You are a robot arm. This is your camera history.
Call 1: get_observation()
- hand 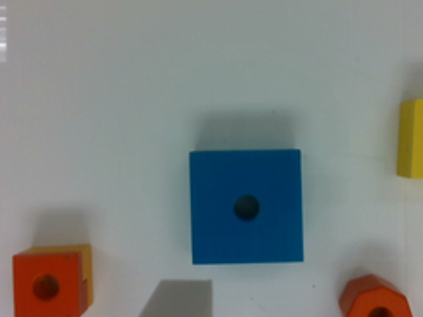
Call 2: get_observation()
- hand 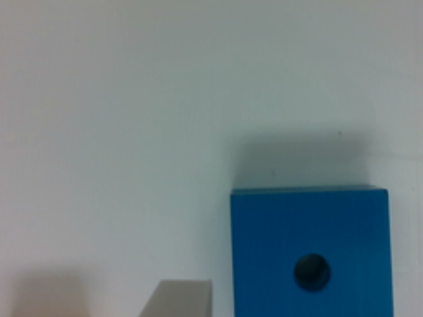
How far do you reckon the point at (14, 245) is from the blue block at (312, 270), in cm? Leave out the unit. 14
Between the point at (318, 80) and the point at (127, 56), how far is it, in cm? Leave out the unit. 9
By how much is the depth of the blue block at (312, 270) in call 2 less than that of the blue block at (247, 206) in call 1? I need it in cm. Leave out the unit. 10
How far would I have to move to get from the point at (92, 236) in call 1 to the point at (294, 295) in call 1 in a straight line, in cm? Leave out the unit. 14
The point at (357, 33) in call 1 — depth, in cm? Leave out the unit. 35
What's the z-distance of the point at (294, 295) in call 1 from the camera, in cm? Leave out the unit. 36
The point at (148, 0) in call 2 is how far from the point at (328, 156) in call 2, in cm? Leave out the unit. 12
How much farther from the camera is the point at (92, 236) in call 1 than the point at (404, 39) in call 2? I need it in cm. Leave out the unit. 11
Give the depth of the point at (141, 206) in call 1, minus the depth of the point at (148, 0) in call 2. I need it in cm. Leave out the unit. 10
